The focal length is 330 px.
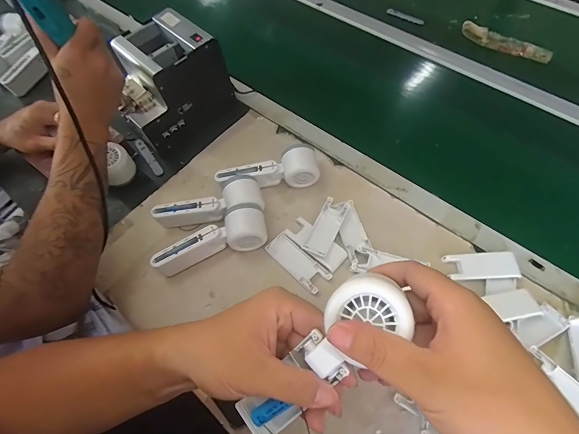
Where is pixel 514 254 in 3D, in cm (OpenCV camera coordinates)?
(33.7, 5.6, 46.9)

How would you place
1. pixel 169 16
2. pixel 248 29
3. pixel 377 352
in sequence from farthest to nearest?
pixel 248 29
pixel 169 16
pixel 377 352

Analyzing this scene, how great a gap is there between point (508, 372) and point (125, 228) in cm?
54.8

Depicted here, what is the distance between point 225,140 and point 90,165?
0.782 feet

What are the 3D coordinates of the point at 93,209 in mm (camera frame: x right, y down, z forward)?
(-258, -10, 466)

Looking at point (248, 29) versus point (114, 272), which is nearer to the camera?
point (114, 272)

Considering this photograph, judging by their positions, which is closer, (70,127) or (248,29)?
(70,127)

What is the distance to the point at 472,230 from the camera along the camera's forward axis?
0.497 metres

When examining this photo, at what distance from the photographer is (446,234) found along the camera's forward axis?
50.0 centimetres

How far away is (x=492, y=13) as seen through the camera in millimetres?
747

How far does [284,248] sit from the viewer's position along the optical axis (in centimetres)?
51.9

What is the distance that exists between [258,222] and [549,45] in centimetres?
86.7

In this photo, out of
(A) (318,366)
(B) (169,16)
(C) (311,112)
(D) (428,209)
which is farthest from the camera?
(C) (311,112)

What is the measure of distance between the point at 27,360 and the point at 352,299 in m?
0.307

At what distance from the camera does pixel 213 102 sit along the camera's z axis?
0.617 metres

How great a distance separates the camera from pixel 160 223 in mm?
549

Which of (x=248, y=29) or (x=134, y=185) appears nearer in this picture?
(x=134, y=185)

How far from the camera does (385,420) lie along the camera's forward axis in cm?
39.6

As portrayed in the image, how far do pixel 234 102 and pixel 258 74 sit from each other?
1000 mm

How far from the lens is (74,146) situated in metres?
0.466

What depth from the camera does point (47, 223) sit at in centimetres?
43.1

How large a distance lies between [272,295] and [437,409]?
137mm

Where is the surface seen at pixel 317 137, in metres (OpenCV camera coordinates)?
(0.053, -0.145, 0.610)
